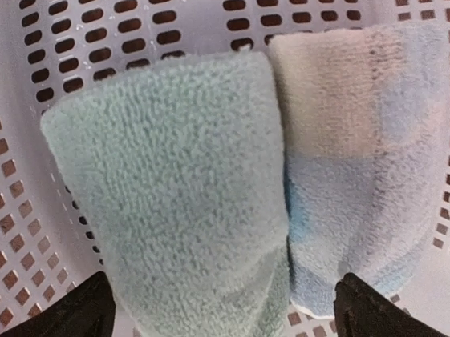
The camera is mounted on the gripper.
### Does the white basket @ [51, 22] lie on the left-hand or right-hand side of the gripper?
left

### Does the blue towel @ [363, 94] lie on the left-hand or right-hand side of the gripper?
right

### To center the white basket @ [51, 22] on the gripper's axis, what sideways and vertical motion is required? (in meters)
The gripper should go 0.080m to the left and 0.101m up.

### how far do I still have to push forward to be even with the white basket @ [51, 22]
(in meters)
Something like 0.050m.

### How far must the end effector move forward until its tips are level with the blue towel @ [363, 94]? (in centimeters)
That'd be 0.6cm.

